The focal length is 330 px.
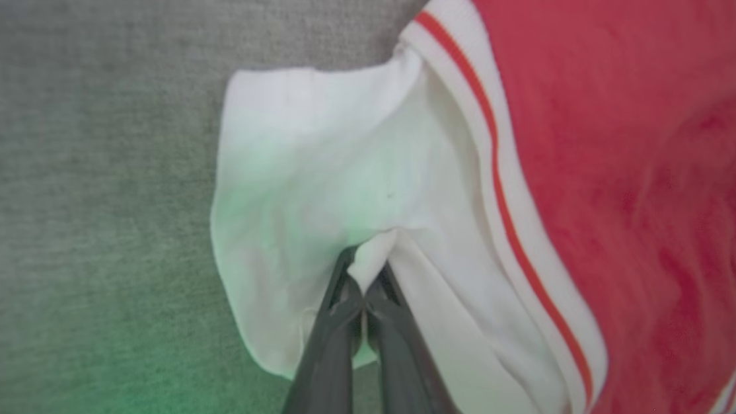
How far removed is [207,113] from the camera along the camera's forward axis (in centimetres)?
8.2

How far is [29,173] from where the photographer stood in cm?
6.8

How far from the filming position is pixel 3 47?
0.067 m

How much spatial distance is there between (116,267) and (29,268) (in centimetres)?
1.7

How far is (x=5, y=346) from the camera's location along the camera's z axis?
0.068 m

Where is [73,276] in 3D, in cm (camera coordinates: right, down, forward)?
(-6.8, 1.6, 7.2)

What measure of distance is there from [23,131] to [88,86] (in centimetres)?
1.7

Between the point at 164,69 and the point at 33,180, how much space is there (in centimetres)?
3.8

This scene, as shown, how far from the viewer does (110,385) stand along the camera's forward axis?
77 mm

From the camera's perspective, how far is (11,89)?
67 millimetres

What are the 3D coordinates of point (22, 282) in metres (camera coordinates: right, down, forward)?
(-0.078, 0.017, 0.068)

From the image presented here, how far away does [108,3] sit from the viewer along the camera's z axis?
2.89 inches

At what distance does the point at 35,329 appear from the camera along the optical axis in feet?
0.228

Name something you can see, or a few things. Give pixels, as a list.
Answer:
- white sleeve (313, 164)
- garment (624, 145)

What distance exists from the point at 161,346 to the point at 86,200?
40 mm
